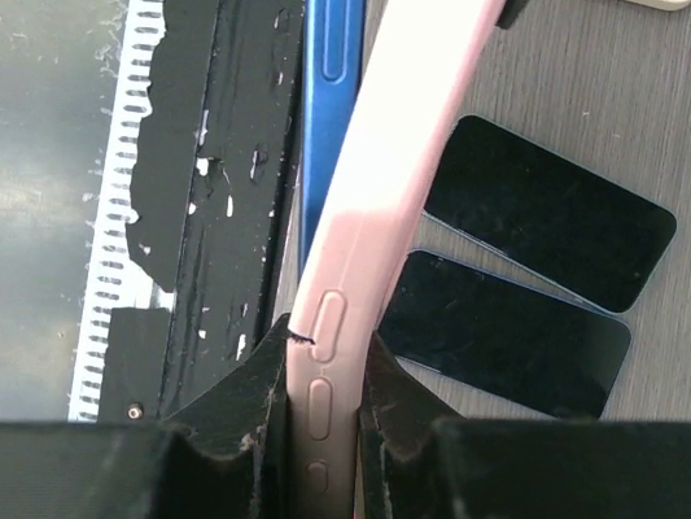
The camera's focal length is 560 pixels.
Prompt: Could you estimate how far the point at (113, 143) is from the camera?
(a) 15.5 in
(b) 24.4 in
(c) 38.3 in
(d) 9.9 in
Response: (a) 15.5 in

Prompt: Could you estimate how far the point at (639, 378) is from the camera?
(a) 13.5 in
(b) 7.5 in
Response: (a) 13.5 in

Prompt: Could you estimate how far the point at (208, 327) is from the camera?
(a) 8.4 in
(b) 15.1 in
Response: (b) 15.1 in

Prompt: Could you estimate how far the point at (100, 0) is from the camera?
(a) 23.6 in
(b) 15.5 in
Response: (b) 15.5 in

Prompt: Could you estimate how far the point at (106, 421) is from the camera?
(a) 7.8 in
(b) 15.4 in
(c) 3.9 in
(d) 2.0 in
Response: (b) 15.4 in

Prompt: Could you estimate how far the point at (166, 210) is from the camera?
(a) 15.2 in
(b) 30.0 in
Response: (a) 15.2 in

